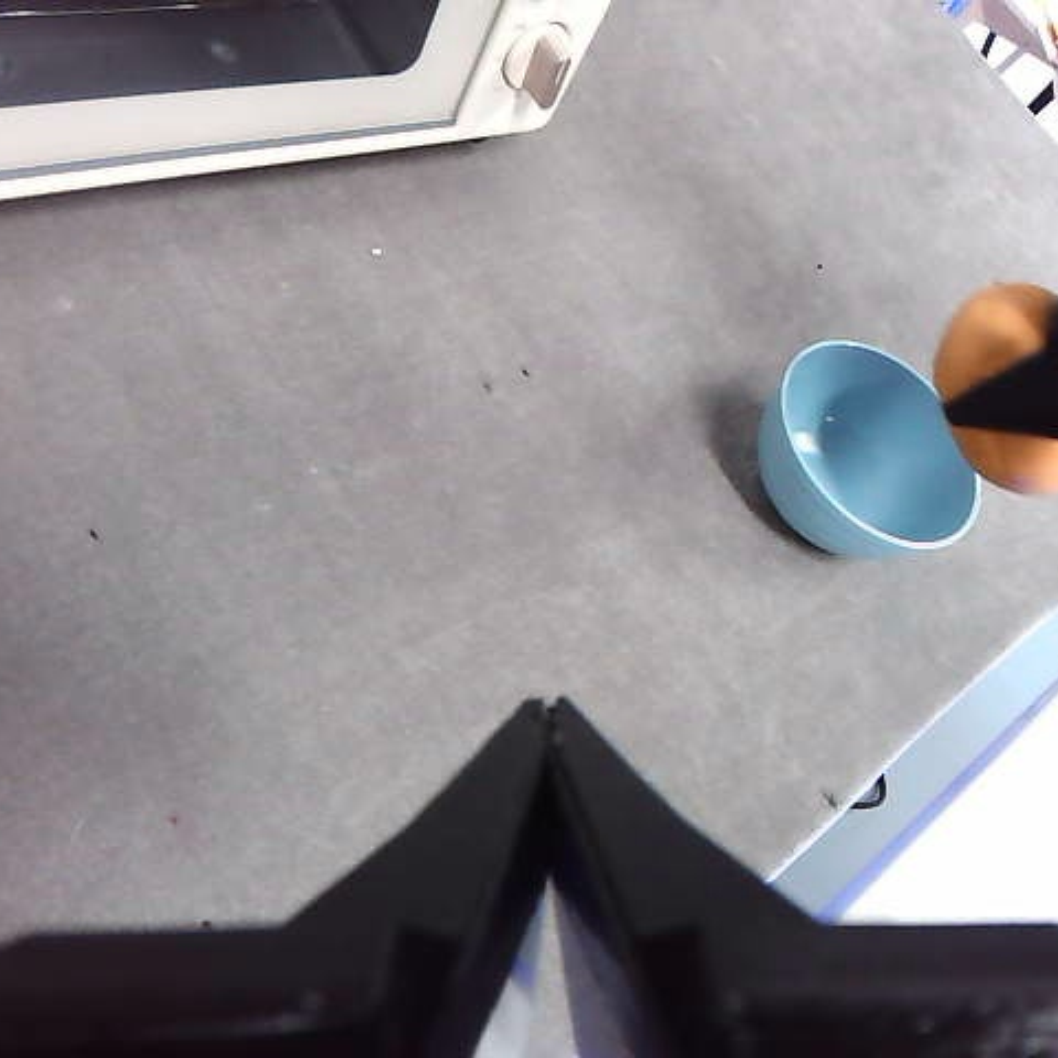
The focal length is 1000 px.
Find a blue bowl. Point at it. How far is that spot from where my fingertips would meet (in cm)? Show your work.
Where the fingertips would meet: pixel (553, 771), depth ≈ 12.3 cm
Blue bowl: pixel (865, 468), depth ≈ 54.4 cm
Ahead = object depth − fingertip depth = 54.4 − 12.3 = 42.1 cm
Right of the fingertips ≈ 17.2 cm
Down from the fingertips ≈ -6.3 cm
Straight-line distance = √(ahead² + right² + down²) = √(42.1² + 17.2² + (-6.3)²) = 45.9 cm
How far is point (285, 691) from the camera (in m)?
0.38
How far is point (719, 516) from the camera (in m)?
0.50
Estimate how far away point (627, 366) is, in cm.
52.3
